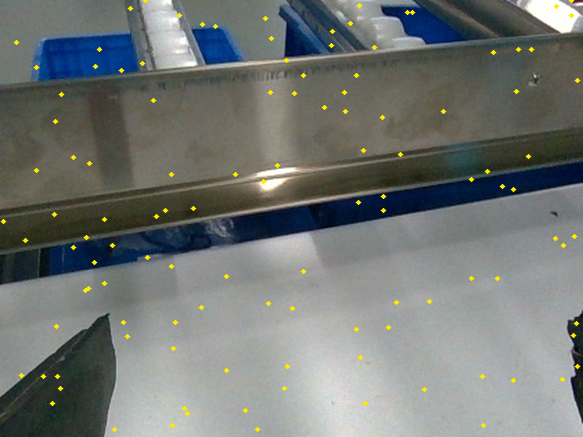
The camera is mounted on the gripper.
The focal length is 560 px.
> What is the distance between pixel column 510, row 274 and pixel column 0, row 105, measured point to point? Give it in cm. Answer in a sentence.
I get 36.0 cm.
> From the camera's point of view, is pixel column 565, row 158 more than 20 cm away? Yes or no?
yes
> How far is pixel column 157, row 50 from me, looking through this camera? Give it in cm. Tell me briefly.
Approximately 36.0 cm.
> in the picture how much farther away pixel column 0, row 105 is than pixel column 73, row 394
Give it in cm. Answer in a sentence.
The gap is 16.2 cm.
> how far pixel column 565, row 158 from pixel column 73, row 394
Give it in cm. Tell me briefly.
39.0 cm
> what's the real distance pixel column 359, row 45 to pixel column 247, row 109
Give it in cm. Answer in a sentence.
They're about 14.7 cm apart.
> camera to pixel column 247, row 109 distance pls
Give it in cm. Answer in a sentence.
Its depth is about 28.8 cm.
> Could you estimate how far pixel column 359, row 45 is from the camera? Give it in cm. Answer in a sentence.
It's 39.8 cm away.
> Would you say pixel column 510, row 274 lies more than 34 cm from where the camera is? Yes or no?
yes
